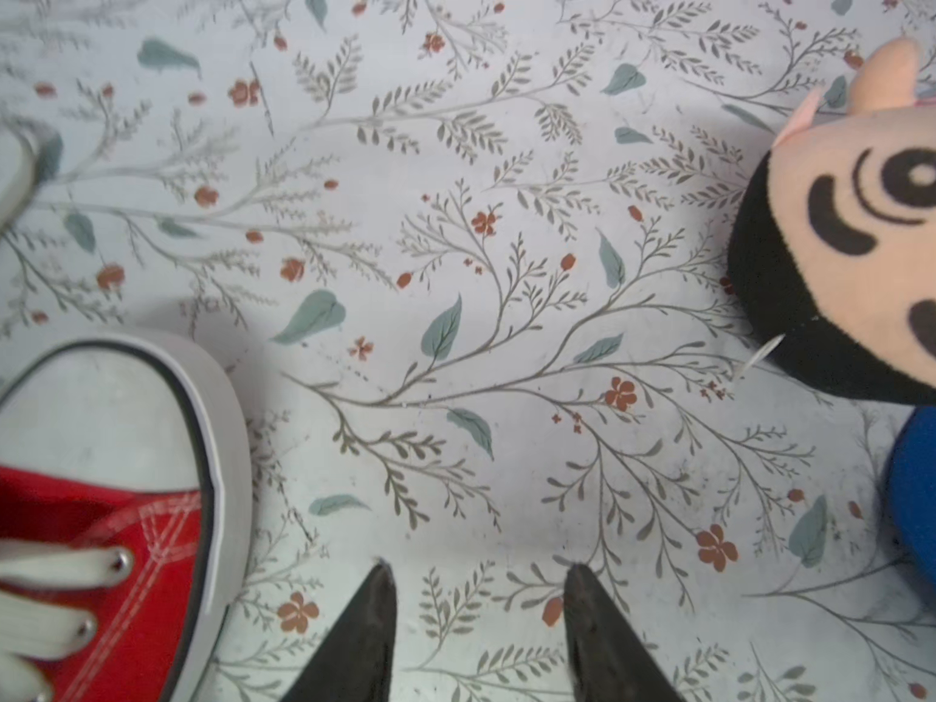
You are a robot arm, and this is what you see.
1. Suppose the plush toy at column 901, row 239 leans over sideways onto the red shoe at column 74, row 558. Which side of the plush toy at column 901, row 239 should be propped, right or left, camera's view?
Left
2. Would a robot be mistaken if it reported that the red shoe at column 74, row 558 appears right of the plush toy at column 901, row 239 in the camera image?
Yes
